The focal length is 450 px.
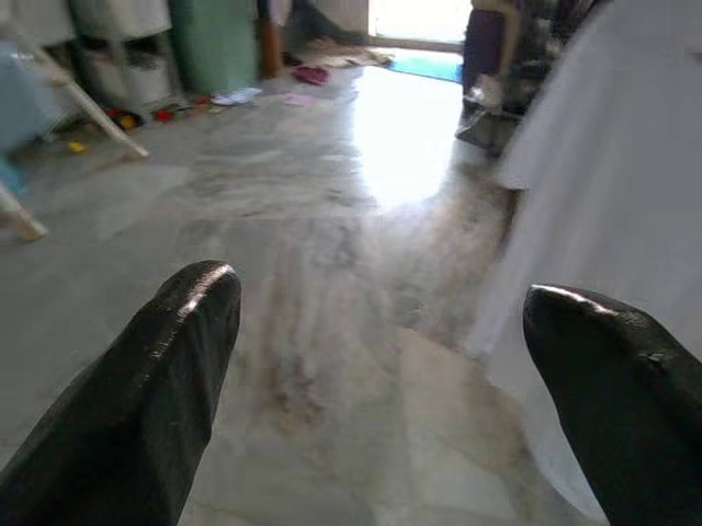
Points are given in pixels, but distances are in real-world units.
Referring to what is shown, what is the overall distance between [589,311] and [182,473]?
0.076 m

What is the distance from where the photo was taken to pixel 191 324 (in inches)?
2.90

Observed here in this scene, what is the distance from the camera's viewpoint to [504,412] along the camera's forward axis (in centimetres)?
92.0

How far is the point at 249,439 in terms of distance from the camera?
2.828 feet

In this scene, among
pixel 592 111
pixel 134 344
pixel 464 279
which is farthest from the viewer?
pixel 464 279

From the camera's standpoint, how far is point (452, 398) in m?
0.941

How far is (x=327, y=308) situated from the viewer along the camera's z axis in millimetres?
1123

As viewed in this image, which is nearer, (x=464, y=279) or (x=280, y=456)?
(x=280, y=456)

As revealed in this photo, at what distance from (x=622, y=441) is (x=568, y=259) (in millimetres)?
641

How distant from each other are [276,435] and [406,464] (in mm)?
255

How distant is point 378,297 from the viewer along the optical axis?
3.796 feet

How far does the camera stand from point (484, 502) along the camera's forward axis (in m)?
0.803

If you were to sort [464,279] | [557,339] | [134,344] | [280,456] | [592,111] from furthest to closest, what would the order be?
[464,279] → [280,456] → [592,111] → [557,339] → [134,344]

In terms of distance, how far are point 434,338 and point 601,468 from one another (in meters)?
1.004

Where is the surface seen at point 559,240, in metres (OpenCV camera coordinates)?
(0.305, -0.036, 0.668)

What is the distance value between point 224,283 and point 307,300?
3.470 ft

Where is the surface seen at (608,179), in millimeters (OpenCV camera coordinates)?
(317, -108, 560)

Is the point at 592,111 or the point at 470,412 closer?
the point at 592,111

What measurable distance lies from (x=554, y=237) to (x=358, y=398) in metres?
0.508

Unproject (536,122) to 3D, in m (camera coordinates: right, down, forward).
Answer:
(0.259, -0.205, 0.638)

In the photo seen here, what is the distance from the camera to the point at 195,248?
1.283 m

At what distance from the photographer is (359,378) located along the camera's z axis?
0.967 m
